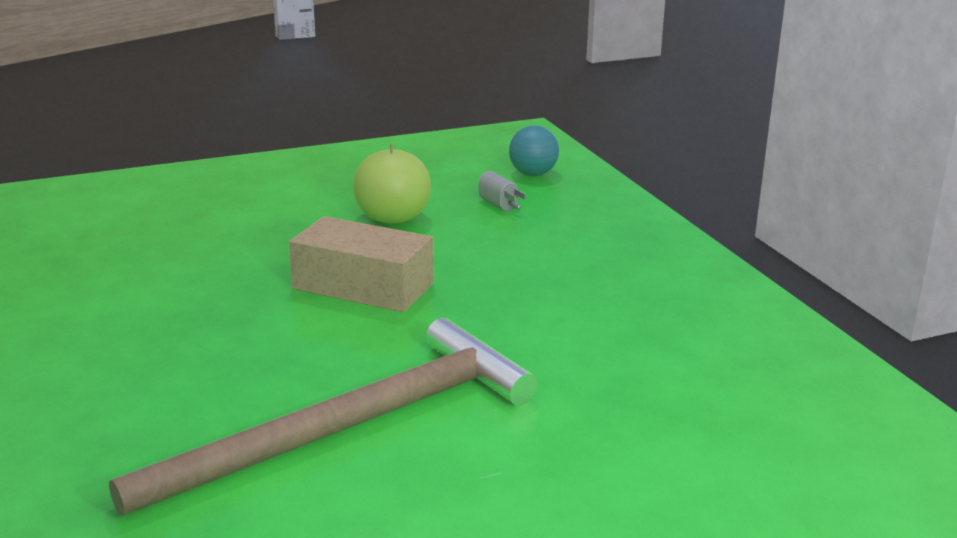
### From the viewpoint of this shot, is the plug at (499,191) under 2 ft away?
no

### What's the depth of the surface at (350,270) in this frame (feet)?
approx. 3.4 ft

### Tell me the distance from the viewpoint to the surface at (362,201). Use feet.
approx. 3.8 ft

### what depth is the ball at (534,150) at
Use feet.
approx. 4.2 ft

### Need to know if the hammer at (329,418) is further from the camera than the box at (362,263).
no

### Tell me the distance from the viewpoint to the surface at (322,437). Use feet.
approx. 2.7 ft

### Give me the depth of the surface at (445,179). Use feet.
approx. 4.3 ft

